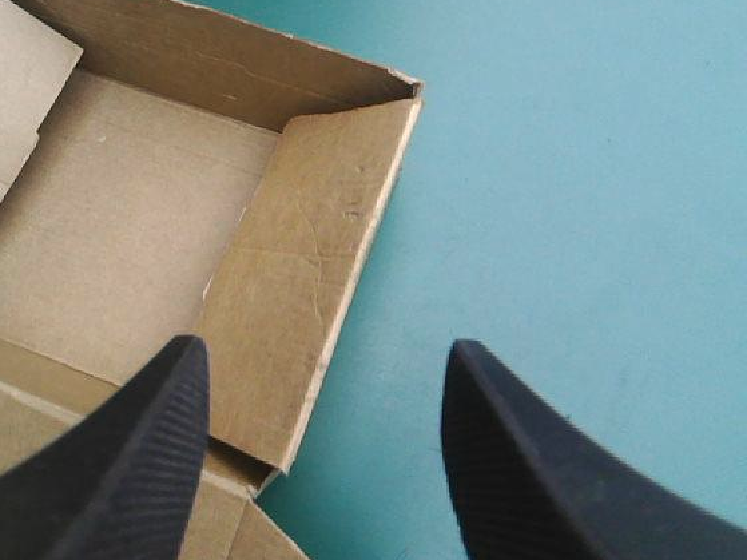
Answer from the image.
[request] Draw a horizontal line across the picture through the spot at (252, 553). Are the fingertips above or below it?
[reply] The fingertips appear above the spot at (252, 553) in the picture.
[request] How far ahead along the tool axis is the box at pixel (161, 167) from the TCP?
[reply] The fingertips would come level with the box at pixel (161, 167) after a forward move of 0.295 metres.
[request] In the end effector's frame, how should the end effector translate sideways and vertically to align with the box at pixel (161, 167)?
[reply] The alignment correction needed for the box at pixel (161, 167) in the gripper's own frame is 0.101 metres left and 0.048 metres down.
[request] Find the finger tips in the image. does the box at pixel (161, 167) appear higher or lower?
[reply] In the image, the box at pixel (161, 167) appears higher than the finger tips.
